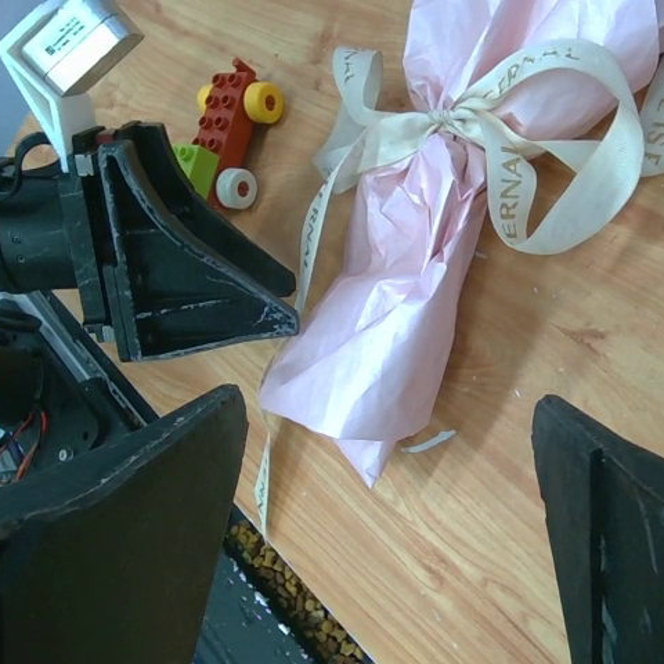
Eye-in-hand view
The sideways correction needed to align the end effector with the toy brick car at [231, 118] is 118 millimetres left.
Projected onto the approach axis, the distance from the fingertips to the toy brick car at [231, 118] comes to 289 millimetres.
